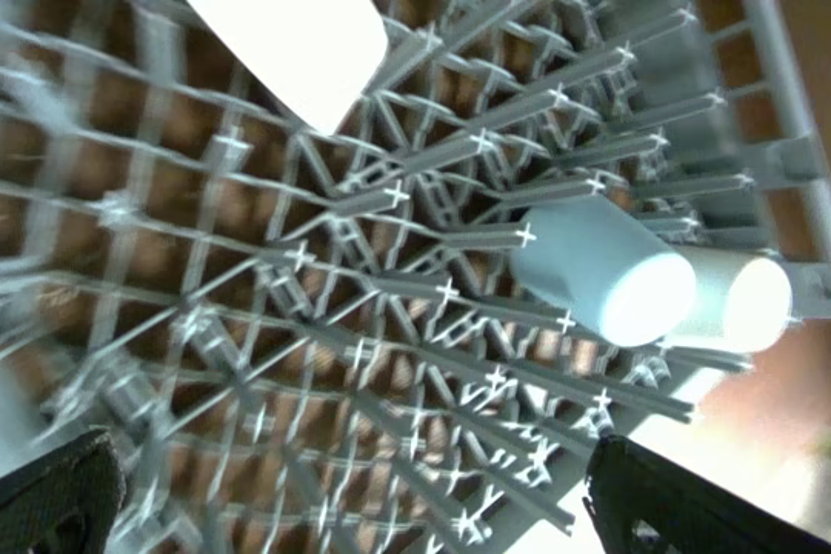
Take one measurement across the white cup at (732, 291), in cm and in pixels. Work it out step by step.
True size ~ 5.9 cm
Endpoints: (725, 350), (737, 252)
Apparent size = sqrt((737 - 725)**2 + (350 - 252)**2) = 99 px
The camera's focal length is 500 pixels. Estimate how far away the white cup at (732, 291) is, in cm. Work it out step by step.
Depth = focal length * true size / apparent size = 500 * 5.9 / 99 = 29.8 cm
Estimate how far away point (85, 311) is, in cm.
26.0
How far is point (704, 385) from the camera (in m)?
0.40
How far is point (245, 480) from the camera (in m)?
0.30
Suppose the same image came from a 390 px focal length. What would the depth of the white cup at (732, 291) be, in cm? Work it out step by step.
Depth = focal length * true size / apparent size = 390 * 5.9 / 99 = 23.2 cm
